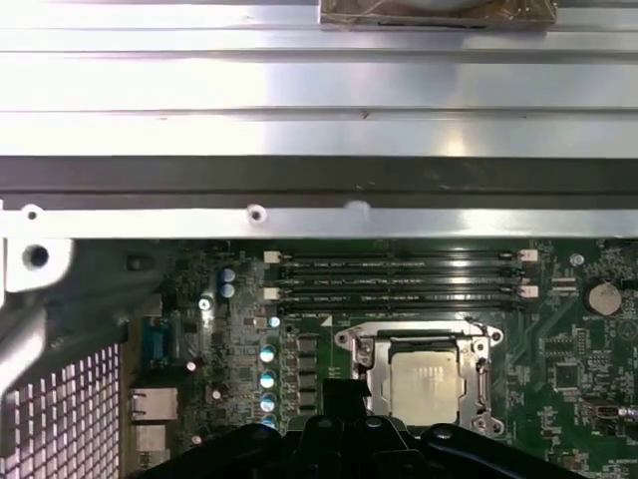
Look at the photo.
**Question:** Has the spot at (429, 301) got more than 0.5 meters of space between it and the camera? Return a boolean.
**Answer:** False

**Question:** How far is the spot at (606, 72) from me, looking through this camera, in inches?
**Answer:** That's 10.9 inches.

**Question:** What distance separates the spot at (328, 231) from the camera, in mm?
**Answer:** About 91 millimeters from the camera.

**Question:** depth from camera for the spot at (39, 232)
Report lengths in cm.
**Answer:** Close to 8.8 centimeters.

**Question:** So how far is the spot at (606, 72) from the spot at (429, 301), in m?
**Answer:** roughly 0.211 meters

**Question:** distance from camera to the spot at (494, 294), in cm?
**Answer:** Approximately 24.2 centimeters.

